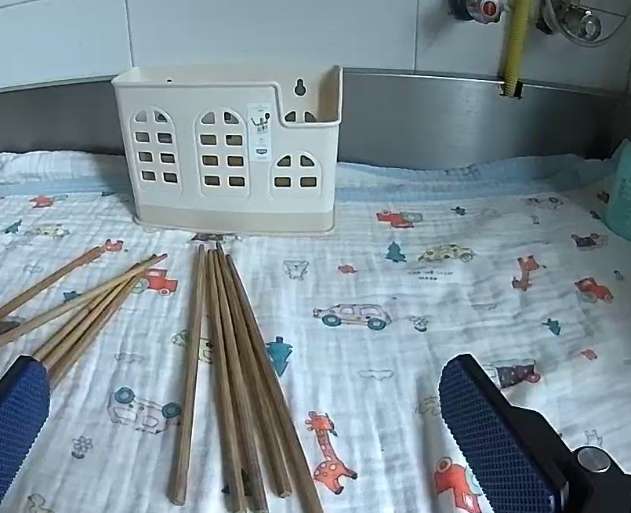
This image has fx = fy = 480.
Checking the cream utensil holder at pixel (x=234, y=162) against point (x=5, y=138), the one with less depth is the cream utensil holder at pixel (x=234, y=162).
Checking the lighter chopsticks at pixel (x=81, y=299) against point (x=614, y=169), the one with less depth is the lighter chopsticks at pixel (x=81, y=299).
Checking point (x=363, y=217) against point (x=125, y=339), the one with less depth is point (x=125, y=339).
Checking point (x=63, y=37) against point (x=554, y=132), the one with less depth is point (x=63, y=37).
